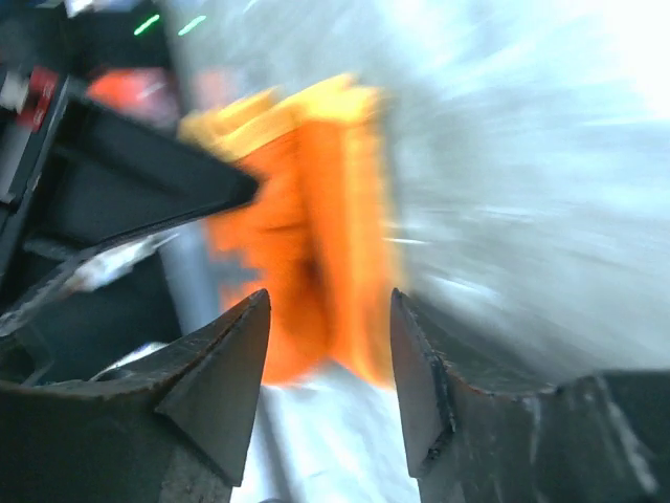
<question>Roughly how far is the spot at <239, 373> from the spot at <315, 133> in the actual scene in centimeters? Digits only.</question>
<answer>9.2</answer>
<question>I want to know how far the spot at <514, 204> is from the spot at <31, 124>. Answer in centimeters. Digits only.</question>
<answer>15.8</answer>
<question>Is the spot at <514, 204> more than 5 cm from where the picture was taken?</question>
<answer>yep</answer>
<question>is the spot at <239, 373> behind the spot at <374, 137> depth-wise</question>
<answer>nope</answer>
<question>From the camera's point of view, which is nearer: the spot at <133, 124> or the spot at <525, 246>?</question>
<answer>spot at <525, 246></answer>
<question>What's the camera depth reading for the spot at <315, 133> in centimeters? Digits only.</question>
<answer>15.6</answer>
